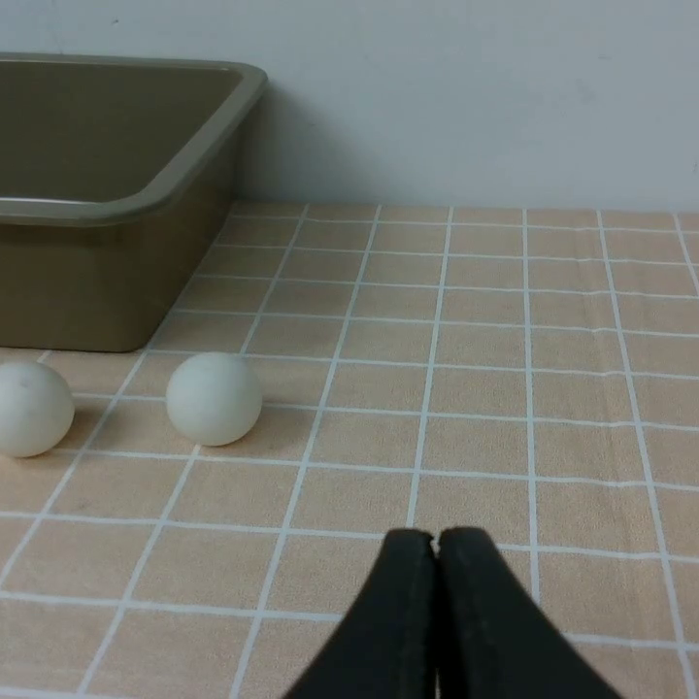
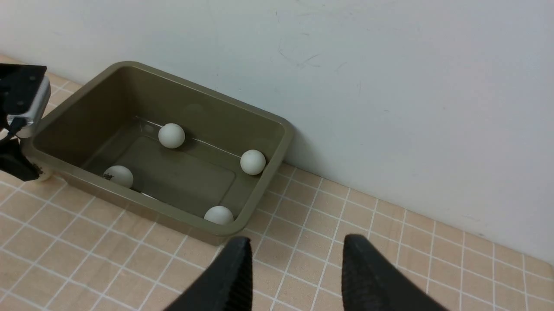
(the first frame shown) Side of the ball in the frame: left.
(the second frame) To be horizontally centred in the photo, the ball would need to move right.
